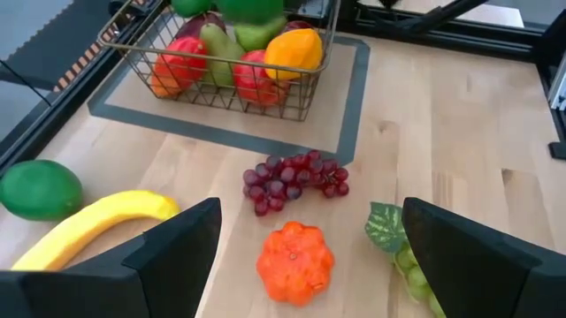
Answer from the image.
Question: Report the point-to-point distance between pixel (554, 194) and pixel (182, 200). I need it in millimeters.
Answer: 481

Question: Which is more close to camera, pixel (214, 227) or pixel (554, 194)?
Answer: pixel (214, 227)

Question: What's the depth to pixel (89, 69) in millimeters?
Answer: 460

